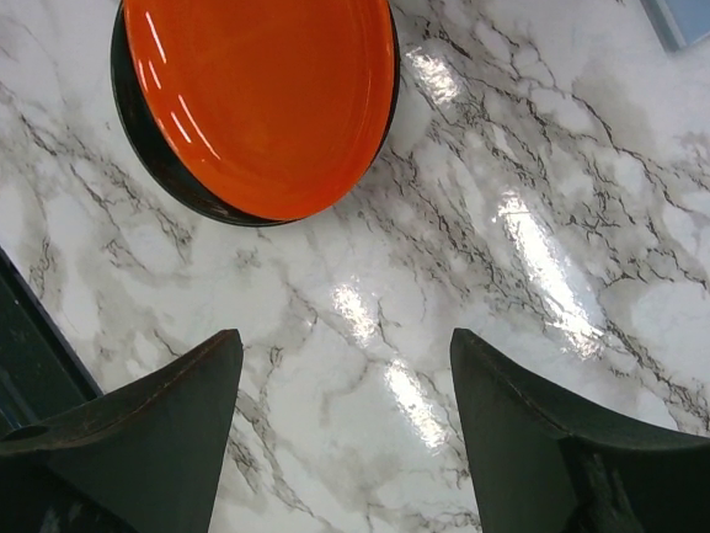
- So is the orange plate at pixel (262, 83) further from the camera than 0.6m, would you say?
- no
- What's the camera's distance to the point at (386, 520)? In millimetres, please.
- It's roughly 310mm from the lens.
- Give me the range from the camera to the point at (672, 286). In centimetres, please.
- That's 25.2cm.
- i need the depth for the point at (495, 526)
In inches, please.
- Estimated at 3.9in.
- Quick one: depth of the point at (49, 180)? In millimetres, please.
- Its depth is about 299mm.
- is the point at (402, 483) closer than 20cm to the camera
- no
